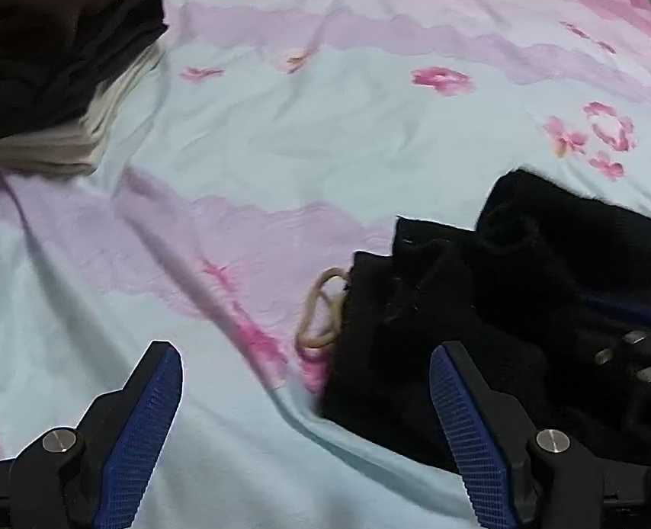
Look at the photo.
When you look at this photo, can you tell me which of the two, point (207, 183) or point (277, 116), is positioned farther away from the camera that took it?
point (277, 116)
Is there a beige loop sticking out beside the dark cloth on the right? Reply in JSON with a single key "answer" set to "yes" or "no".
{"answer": "yes"}
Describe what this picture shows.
A two-fingered gripper is held over a pale floral sheet with a bundle of black fabric on the right and a stack of folded cloth in the upper left corner.
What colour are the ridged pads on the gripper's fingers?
Blue
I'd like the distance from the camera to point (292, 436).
19.1 cm
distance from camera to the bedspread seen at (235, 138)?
37.4 cm
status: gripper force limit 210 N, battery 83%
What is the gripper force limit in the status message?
210 N
